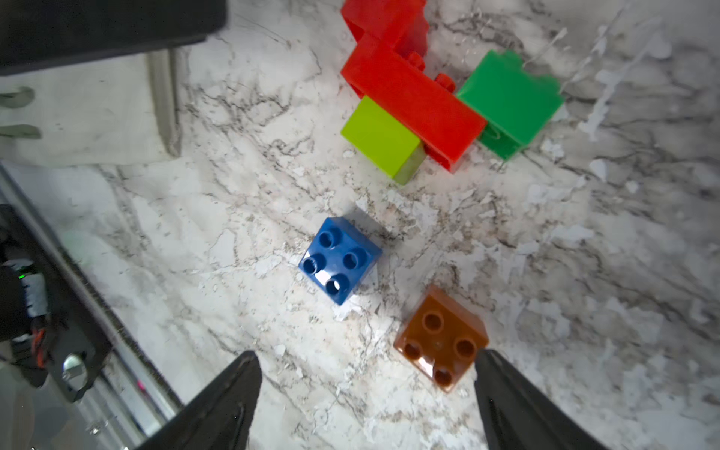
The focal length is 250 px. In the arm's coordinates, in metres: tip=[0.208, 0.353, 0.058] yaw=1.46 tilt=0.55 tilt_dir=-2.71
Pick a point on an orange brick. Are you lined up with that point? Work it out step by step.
Orange brick: at (441, 338)
Spot straight below the gripper: (389, 320)
Gap right in the picture ≈ 0.028 m
Gap up in the picture ≈ 0.003 m
Picture right, in the arm's axes = (cos(yaw), sin(yaw)) = (cos(1.46), sin(1.46)) = (0.111, 0.994)
Picture up, in the arm's axes = (-sin(yaw), cos(yaw)) = (-0.994, 0.111)
Move = gap right × picture right + gap up × picture up = 0.028 × (0.111, 0.994) + 0.003 × (-0.994, 0.111) = (0.000, 0.028) m
Target = tip + move = (0.208, 0.353) + (0.000, 0.028) = (0.208, 0.381) m
Distance to move = √(0.000² + 0.028²) = 0.028 m
Lined up (within 0.02 m)? 0.028 ≥ 0.02, so no
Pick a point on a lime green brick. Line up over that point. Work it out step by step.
Lime green brick: at (373, 132)
Spot straight below the gripper: (389, 320)
Gap right in the picture ≈ -0.001 m
Gap up in the picture ≈ 0.087 m
Picture right, in the arm's axes = (cos(yaw), sin(yaw)) = (cos(1.46), sin(1.46)) = (0.111, 0.994)
Picture up, in the arm's axes = (-sin(yaw), cos(yaw)) = (-0.994, 0.111)
Move = gap right × picture right + gap up × picture up = -0.001 × (0.111, 0.994) + 0.087 × (-0.994, 0.111) = (-0.087, 0.009) m
Target = tip + move = (0.208, 0.353) + (-0.087, 0.009) = (0.121, 0.362) m
Distance to move = √((-0.087)² + 0.009²) = 0.087 m
Already lined up (within 0.02 m)? 0.087 ≥ 0.02, so no
